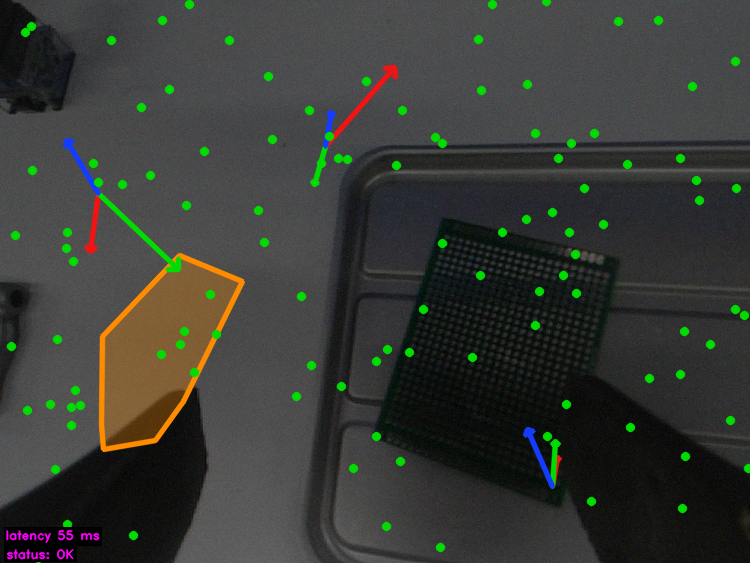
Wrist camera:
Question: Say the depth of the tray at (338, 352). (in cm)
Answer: approximately 20.4 centimetres

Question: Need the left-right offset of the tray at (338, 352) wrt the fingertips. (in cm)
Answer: 1.5 centimetres to the left

